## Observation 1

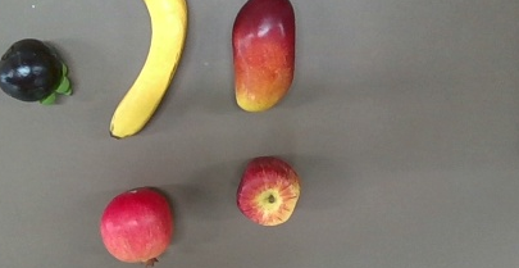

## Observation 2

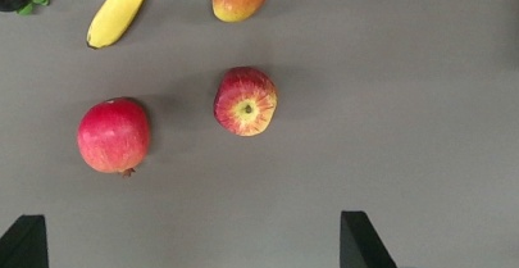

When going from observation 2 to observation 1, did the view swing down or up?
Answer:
Up
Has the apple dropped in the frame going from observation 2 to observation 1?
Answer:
Yes
